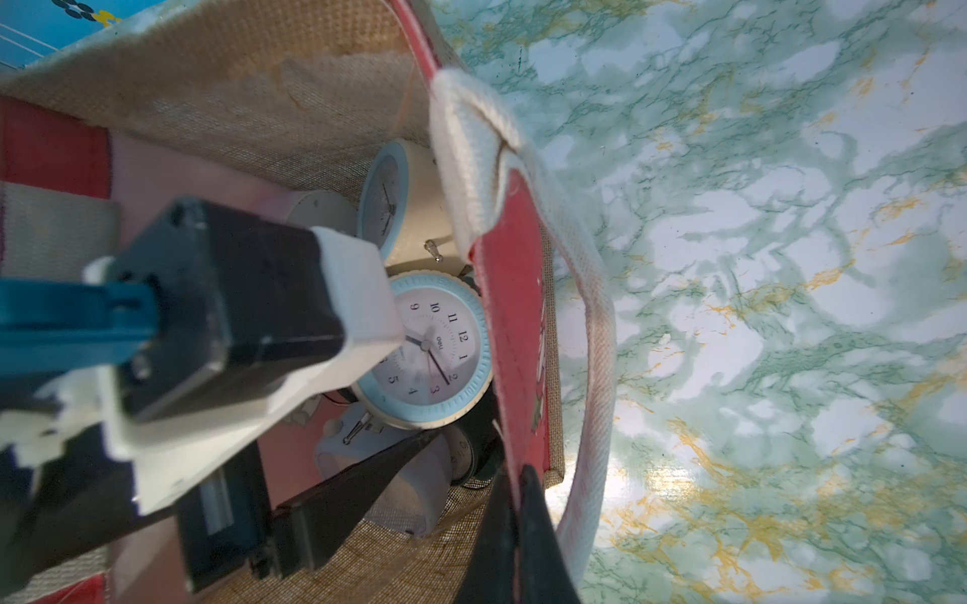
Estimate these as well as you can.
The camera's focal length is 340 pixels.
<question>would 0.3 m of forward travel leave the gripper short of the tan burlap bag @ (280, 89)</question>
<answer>No</answer>
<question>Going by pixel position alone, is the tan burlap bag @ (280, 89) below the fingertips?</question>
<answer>No</answer>
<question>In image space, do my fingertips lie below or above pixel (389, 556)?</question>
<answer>Above</answer>
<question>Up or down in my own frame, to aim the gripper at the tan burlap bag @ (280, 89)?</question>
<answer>Up</answer>
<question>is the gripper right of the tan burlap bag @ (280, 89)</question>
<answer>Yes</answer>
